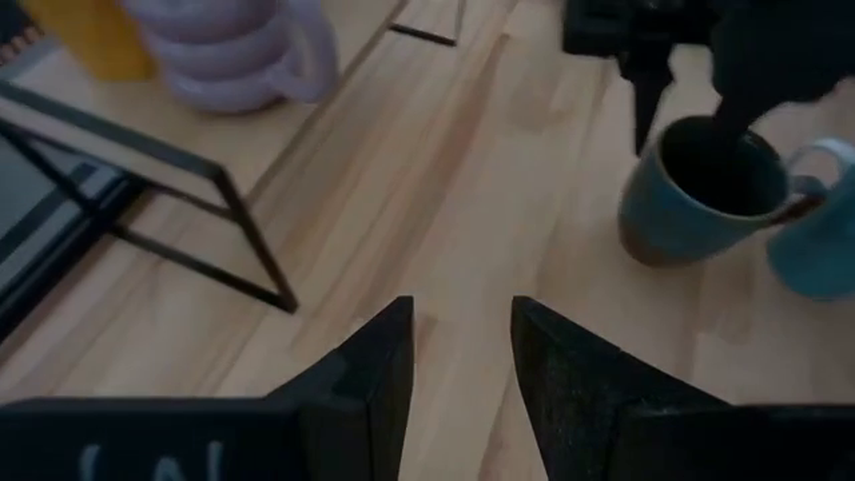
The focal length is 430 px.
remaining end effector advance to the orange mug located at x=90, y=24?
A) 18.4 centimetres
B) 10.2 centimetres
A) 18.4 centimetres
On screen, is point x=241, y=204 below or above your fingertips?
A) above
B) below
A) above
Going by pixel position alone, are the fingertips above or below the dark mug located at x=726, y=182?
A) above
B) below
B) below
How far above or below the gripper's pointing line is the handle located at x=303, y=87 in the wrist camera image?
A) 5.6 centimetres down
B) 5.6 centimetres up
B) 5.6 centimetres up
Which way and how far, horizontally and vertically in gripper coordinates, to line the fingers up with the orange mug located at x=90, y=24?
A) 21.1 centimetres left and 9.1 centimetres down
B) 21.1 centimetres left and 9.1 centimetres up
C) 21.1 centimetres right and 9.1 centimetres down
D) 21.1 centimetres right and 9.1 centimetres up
B) 21.1 centimetres left and 9.1 centimetres up
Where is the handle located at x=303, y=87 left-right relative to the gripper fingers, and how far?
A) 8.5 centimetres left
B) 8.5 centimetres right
A) 8.5 centimetres left
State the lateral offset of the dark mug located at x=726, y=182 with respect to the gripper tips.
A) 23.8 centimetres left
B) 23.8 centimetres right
B) 23.8 centimetres right
